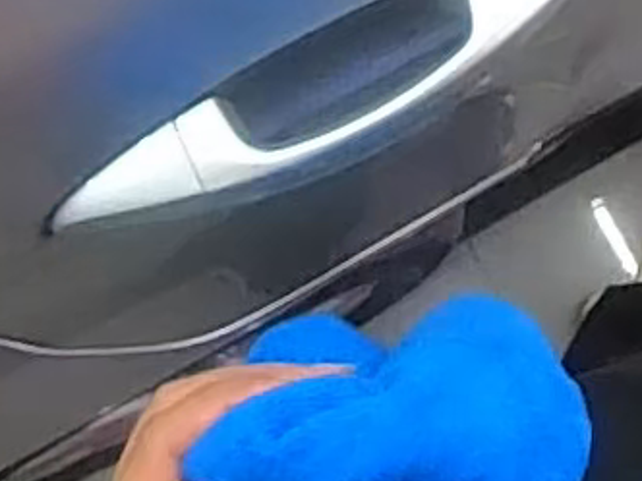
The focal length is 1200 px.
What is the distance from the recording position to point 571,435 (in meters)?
0.438

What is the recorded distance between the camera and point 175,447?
0.381 m

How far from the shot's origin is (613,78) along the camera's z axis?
3.109 feet

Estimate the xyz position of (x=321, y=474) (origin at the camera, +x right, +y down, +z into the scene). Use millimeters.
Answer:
(0, 69, 350)

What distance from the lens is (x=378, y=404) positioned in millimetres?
368

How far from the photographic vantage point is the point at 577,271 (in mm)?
1454

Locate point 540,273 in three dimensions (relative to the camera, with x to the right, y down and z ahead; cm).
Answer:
(27.0, 4.0, 146.2)

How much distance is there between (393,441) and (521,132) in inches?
25.08

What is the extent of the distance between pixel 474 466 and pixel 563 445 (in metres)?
0.066

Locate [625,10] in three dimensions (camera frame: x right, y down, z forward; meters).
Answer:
(0.233, -0.176, 0.918)

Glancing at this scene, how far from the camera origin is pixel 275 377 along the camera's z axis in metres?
0.381

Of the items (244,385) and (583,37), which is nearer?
(244,385)

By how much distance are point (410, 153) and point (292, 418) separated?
0.586 m

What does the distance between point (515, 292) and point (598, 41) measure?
0.576 metres

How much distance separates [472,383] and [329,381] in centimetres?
5.3

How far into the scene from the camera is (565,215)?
1448mm

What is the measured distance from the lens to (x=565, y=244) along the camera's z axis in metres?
1.454

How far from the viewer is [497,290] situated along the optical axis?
1.446 meters

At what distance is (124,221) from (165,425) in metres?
0.137
